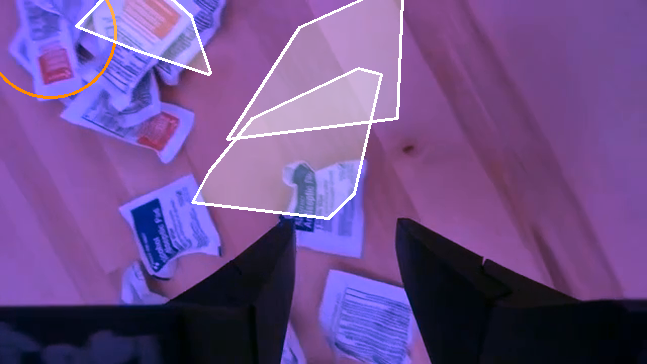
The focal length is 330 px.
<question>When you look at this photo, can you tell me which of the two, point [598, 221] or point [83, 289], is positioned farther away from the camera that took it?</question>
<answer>point [83, 289]</answer>
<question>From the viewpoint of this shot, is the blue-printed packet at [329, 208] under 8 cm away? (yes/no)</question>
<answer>No</answer>
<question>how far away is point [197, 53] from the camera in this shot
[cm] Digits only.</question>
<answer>15.6</answer>
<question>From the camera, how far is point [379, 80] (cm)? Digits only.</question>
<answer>14.0</answer>
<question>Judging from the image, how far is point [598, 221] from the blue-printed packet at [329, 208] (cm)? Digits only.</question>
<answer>10.9</answer>
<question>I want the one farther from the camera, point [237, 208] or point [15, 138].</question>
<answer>point [15, 138]</answer>
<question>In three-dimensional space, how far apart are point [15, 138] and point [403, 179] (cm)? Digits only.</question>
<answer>22.3</answer>
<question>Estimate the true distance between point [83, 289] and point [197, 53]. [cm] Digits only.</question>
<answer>16.1</answer>
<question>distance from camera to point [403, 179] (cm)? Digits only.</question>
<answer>14.4</answer>
